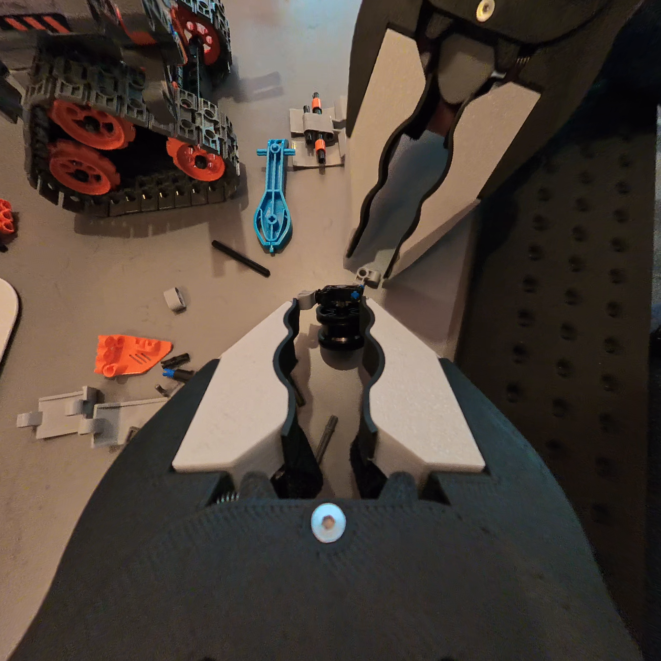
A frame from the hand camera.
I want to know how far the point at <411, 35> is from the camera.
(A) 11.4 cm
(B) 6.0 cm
(A)
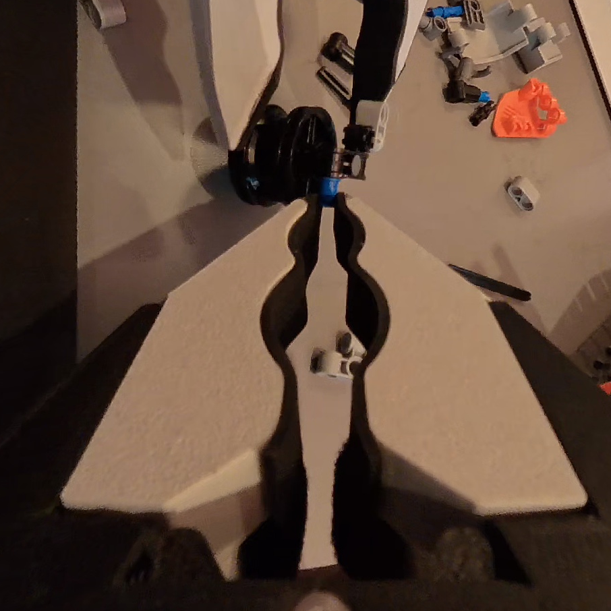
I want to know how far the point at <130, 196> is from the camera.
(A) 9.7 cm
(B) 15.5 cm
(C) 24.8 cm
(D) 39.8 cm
(B)
